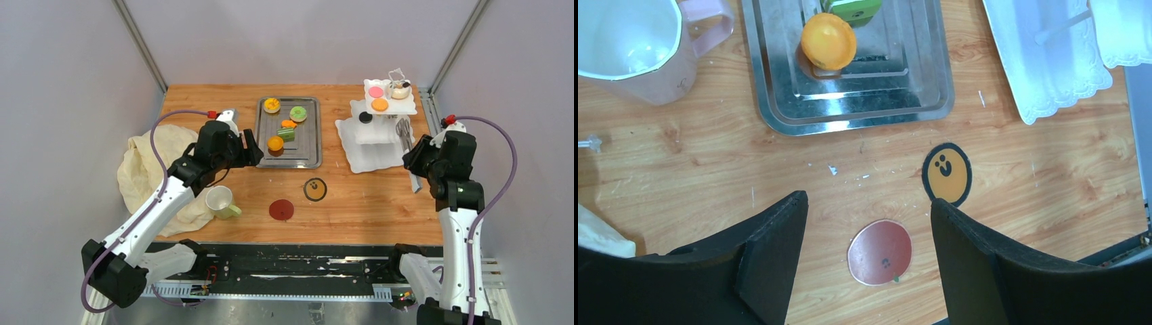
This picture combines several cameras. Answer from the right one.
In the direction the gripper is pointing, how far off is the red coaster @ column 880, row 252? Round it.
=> 3 inches more.
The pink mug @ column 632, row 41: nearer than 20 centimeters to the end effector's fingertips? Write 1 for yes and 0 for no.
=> 0
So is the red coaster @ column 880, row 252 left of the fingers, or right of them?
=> Right, that's it.
